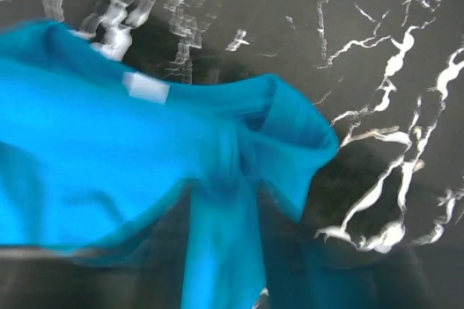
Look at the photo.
Ignoring left-right and up-down, how far ahead of the fingers along the gripper's axis is the white label? Reply in plain English.
Roughly 0.079 metres ahead of the tips.
lateral delta fingertips to the fabric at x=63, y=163
Reply in plain English.
It comes to 0.088 metres to the left.
how far do the fingers have to go forward to get to the fabric
Reply in plain English.
0.032 metres more.
